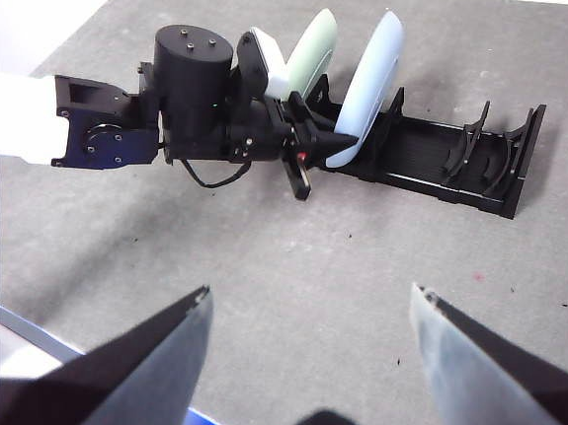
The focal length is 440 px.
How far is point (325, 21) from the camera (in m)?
0.535
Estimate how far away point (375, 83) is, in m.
0.468
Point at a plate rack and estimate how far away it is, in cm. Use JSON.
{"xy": [460, 164], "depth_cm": 56.0}
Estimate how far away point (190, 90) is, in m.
0.375
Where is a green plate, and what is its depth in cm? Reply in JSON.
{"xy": [312, 47], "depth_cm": 53.0}
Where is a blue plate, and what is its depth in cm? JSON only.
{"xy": [370, 70], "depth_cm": 46.2}
